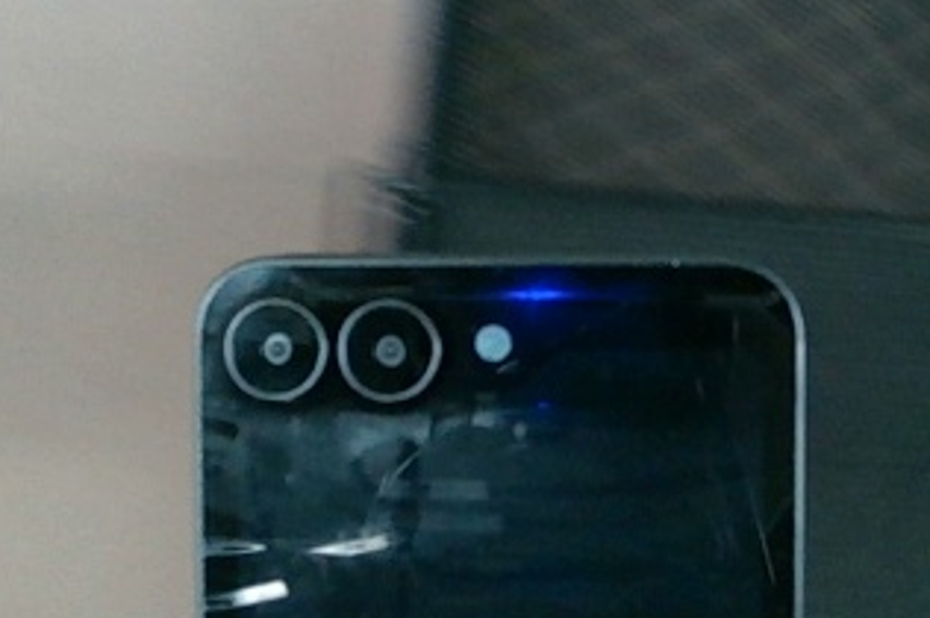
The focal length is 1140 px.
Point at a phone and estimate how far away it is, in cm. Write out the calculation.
Pixel: (504, 487)
Opposite edges: (201, 597), (796, 597)
Size in the image = 796 - 201 = 595 px
Actual size ≈ 7.2 cm
Depth = focal length × actual size / size in the image = 1140 × 7.2 / 595 = 13.8 cm
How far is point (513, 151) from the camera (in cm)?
40.8
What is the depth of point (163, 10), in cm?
38.9
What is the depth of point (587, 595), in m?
0.136
